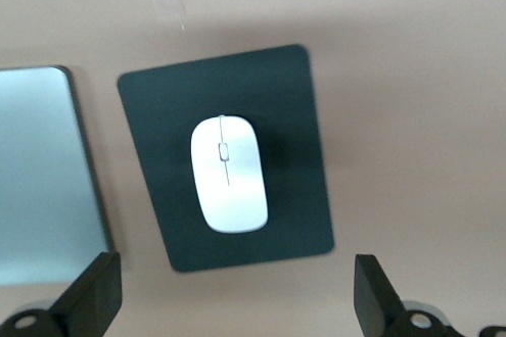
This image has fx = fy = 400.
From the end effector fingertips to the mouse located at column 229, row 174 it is 19.1 cm.
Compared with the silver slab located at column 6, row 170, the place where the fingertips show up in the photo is lower.
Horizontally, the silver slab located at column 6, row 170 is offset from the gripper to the left.
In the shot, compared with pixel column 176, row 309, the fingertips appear higher.
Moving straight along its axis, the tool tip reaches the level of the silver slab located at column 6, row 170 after 18.6 cm.
